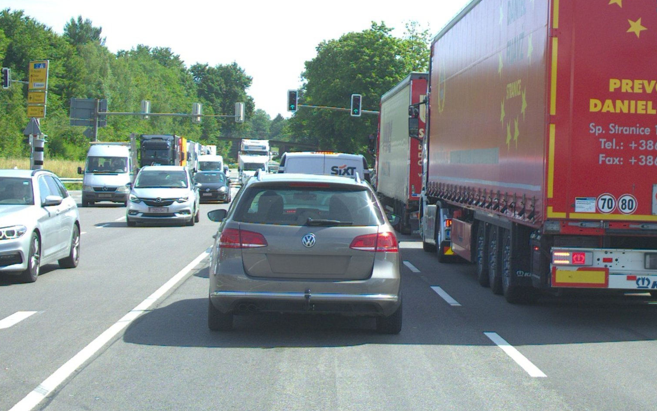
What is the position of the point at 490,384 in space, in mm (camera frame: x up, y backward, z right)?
(-1276, -10682, 1163)

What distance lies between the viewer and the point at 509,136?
59.5ft

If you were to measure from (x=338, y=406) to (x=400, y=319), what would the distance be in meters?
4.04

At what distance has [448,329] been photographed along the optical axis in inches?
561

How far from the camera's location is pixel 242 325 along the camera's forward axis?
1363cm

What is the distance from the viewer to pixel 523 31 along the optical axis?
1712 cm

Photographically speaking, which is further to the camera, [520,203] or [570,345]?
[520,203]

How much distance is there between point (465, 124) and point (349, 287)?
11.4 metres

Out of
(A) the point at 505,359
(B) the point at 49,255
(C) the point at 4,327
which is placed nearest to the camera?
(A) the point at 505,359

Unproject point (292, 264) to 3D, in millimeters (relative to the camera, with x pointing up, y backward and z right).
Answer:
(-502, -12778, -305)

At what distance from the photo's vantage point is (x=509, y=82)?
60.1 feet

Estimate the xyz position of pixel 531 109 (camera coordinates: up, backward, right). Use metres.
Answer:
(1.05, -16.33, 2.23)

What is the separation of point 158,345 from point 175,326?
4.38ft

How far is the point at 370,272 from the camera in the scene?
12.8m

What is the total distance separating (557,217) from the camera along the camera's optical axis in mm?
14219

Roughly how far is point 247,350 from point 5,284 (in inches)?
301

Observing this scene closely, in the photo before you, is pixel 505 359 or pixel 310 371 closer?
pixel 310 371

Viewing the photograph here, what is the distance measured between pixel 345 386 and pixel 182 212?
30240mm

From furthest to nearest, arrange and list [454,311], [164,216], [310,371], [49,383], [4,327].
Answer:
[164,216]
[454,311]
[4,327]
[310,371]
[49,383]

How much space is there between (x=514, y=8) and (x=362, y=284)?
20.4 ft

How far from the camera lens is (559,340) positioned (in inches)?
542

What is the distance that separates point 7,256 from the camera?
64.4 ft

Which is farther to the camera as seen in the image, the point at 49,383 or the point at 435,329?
the point at 435,329
